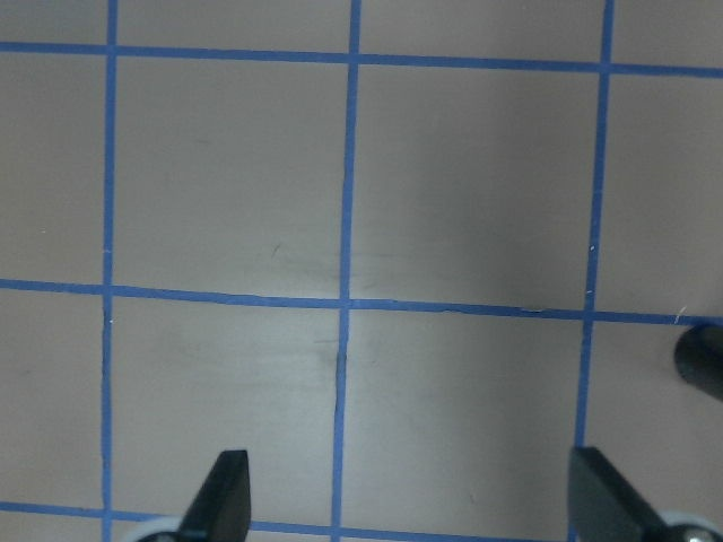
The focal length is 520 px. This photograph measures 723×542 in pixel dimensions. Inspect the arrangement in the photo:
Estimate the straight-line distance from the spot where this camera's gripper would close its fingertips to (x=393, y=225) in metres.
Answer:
0.370

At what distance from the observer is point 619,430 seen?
52.1cm

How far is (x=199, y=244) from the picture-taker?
0.524m

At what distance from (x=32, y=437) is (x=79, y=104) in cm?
34.7

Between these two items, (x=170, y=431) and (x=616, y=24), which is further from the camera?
(x=170, y=431)

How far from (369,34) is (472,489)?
46.3 cm

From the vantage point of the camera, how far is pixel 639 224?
19.93 inches

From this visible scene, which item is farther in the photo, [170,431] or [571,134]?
[170,431]

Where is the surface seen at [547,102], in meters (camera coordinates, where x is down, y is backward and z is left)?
(-0.161, -0.502, -0.174)

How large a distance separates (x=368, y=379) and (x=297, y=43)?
0.338m

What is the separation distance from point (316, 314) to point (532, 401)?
0.232 meters

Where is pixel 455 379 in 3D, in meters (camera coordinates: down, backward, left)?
(0.110, -0.523, -0.089)

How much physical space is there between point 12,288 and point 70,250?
7.4 cm

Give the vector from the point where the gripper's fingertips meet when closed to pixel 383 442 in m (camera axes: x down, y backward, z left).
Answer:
(0.116, -0.370, -0.005)

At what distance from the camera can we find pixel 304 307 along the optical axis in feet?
1.718

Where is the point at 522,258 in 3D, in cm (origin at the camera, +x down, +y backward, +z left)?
(-1.2, -51.3, -15.3)

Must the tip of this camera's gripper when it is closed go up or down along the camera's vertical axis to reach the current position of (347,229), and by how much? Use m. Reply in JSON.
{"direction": "up", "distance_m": 0.098}

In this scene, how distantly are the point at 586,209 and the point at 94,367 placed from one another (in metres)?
0.519

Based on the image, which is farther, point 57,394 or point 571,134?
point 57,394

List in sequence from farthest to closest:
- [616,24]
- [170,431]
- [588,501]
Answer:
1. [170,431]
2. [616,24]
3. [588,501]

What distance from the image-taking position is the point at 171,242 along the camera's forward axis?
0.524 m

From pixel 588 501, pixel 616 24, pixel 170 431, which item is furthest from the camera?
pixel 170 431

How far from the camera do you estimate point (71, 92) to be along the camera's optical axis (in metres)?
0.518

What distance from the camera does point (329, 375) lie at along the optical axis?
1.731ft

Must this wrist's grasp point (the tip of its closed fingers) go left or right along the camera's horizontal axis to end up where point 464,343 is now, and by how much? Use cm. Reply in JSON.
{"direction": "right", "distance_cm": 8.6}

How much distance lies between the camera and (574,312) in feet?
1.688

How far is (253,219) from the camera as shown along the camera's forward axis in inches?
20.47
